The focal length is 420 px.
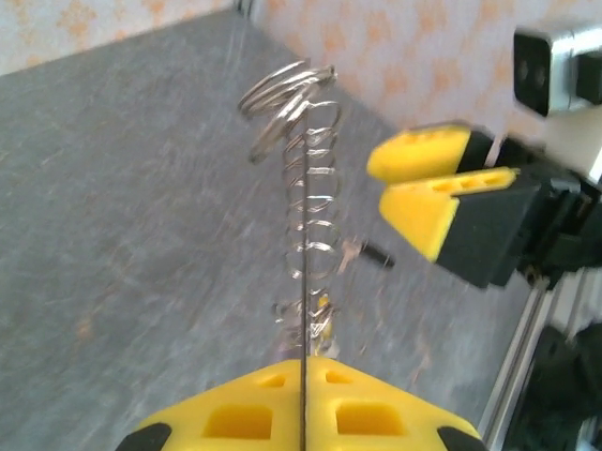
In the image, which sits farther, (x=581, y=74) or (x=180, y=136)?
(x=180, y=136)

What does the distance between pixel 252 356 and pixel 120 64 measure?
1.521 feet

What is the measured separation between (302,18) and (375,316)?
1.910 ft

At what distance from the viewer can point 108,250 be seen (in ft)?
1.448

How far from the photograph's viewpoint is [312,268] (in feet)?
1.663

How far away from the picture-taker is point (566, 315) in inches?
23.42

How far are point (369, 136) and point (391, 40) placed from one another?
17.3cm

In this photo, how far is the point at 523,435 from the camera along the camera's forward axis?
1.515 ft

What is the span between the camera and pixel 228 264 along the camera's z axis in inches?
18.75

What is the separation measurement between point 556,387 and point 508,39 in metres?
0.467

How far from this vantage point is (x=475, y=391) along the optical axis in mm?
480

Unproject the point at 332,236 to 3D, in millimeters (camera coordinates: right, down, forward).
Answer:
(41, 14, 545)

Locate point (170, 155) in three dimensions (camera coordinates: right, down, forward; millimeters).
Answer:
(-168, -90, 540)

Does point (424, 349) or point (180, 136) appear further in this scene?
point (180, 136)

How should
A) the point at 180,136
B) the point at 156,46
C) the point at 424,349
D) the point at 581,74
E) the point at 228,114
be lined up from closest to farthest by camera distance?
the point at 581,74
the point at 424,349
the point at 180,136
the point at 228,114
the point at 156,46

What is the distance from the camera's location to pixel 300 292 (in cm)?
48.3

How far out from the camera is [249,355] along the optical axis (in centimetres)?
42.4

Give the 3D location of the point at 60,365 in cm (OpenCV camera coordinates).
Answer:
(-21.1, 12.3, 36.6)

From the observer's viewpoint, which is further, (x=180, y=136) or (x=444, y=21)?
(x=444, y=21)

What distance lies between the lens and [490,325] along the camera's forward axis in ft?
1.780

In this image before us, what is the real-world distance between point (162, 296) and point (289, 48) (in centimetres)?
53.9

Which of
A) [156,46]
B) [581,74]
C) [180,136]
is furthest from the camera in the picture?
[156,46]

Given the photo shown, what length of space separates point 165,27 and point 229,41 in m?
0.108
